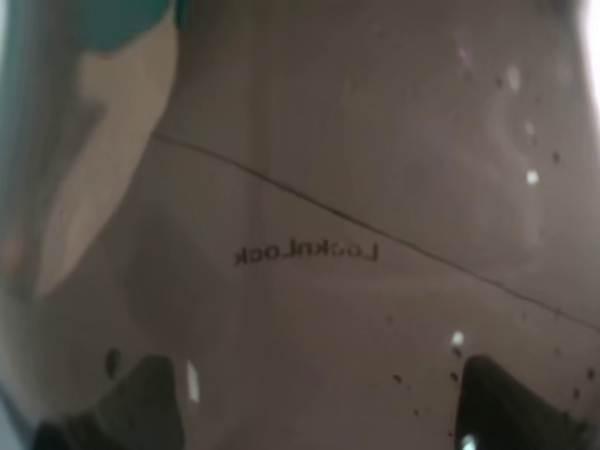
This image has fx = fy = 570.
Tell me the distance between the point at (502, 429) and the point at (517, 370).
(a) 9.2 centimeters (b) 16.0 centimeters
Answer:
b
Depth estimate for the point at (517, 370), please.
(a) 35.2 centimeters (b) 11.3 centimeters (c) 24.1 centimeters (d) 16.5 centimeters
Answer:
c
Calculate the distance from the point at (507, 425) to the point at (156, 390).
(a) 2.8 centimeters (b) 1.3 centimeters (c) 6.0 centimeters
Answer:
c
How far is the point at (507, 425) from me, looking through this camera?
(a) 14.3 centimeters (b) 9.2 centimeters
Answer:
b
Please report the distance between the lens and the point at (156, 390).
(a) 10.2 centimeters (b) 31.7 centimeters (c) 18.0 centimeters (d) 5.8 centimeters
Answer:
a
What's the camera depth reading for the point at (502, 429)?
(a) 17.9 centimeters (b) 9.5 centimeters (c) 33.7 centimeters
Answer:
b
